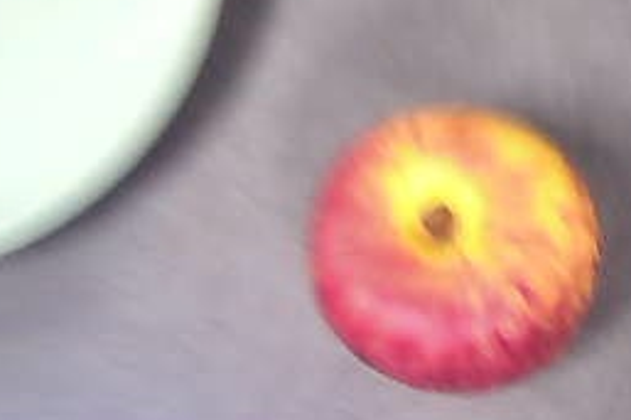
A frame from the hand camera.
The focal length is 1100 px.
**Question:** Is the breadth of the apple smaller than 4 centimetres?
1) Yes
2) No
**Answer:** 2)

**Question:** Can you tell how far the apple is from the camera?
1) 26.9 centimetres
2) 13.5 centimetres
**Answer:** 1)

